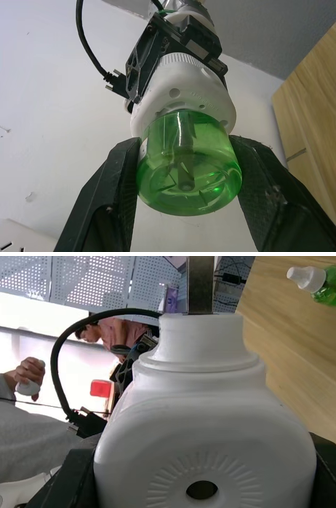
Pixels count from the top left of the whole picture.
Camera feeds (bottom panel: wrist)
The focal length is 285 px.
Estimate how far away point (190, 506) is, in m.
0.075
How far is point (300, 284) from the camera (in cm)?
34.3
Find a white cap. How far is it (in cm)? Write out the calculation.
Pixel: (308, 278)
Endpoints: (289, 270), (323, 283)
Size in pixels = √((323 − 289)² + (283 − 270)²) = 36 px
Physical size ≈ 4.3 cm
Distance = focal length × physical size / size in pixels = 285 × 4.3 / 36 = 34.0 cm
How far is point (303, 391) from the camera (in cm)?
38.9
